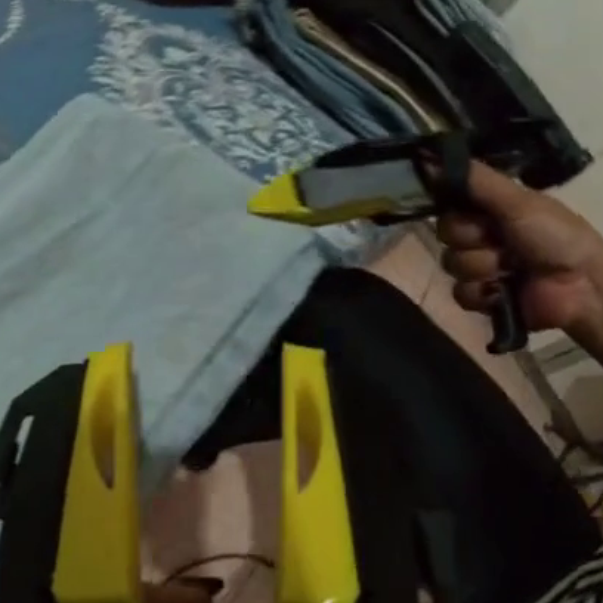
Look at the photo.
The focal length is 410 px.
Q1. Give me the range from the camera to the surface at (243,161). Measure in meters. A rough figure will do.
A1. It's about 0.51 m away.

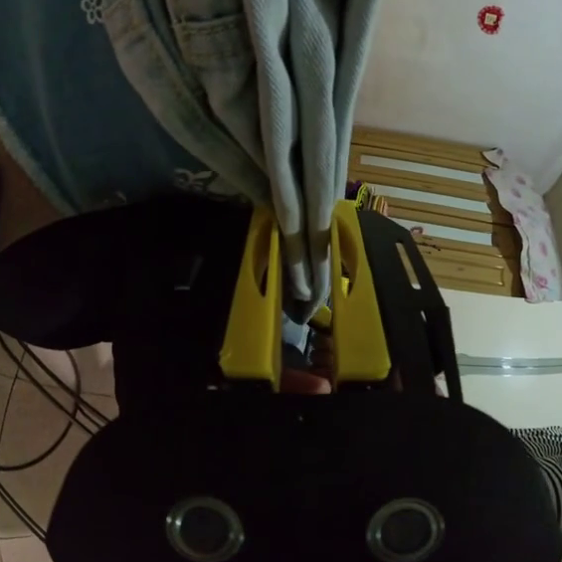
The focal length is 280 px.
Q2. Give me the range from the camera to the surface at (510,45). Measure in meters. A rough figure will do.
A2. It's about 1.51 m away.

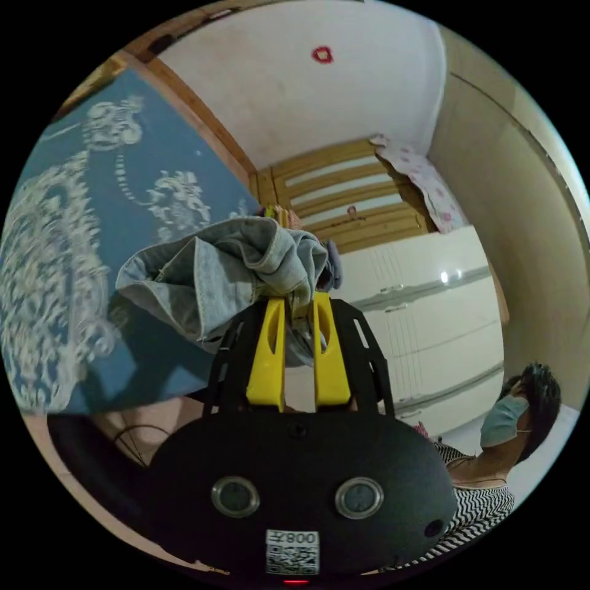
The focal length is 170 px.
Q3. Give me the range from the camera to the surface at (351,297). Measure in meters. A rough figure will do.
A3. It's about 1.90 m away.

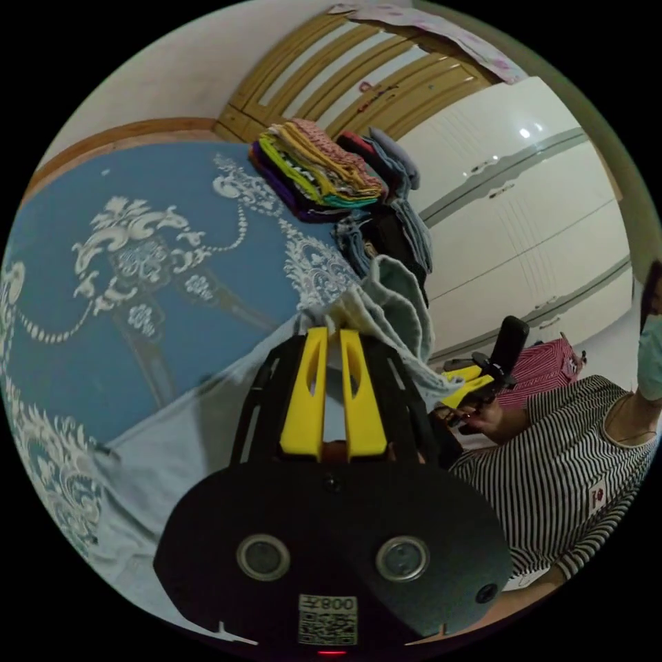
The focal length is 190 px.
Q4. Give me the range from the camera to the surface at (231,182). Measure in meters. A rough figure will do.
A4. It's about 0.46 m away.

